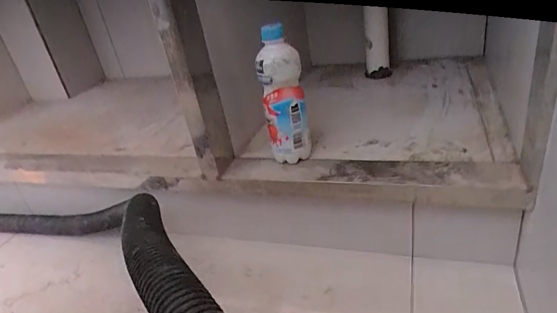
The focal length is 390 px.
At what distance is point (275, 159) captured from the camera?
1.897 ft

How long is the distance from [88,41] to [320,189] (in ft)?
3.428

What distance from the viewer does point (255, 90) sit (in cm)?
55.8

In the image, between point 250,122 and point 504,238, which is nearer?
point 504,238

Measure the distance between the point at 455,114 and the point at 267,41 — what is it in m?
0.326

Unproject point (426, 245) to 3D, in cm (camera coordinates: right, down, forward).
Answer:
(20.8, 12.5, 54.3)

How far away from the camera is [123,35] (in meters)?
1.151

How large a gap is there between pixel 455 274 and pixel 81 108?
3.372ft

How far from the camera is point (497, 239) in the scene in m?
0.494

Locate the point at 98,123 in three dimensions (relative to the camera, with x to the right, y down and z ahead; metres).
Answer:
(-0.416, -0.076, 0.892)

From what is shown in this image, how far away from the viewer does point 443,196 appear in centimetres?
46.5

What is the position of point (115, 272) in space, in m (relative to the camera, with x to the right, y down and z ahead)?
(-0.267, 0.191, 0.633)

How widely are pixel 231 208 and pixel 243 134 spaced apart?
0.489 feet

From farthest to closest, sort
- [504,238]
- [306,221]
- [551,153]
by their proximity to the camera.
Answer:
[306,221]
[504,238]
[551,153]

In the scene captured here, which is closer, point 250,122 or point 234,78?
point 234,78

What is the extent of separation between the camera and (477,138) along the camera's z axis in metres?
0.541

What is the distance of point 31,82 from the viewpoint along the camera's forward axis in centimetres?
113.9

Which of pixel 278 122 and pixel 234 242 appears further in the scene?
pixel 234 242

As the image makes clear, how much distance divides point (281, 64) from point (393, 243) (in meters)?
0.303

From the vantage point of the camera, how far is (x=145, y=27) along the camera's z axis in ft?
3.508

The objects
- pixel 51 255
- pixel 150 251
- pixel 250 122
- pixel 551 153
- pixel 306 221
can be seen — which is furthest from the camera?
pixel 51 255

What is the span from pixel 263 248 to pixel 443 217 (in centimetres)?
29.4

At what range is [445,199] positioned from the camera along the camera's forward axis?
46.5cm
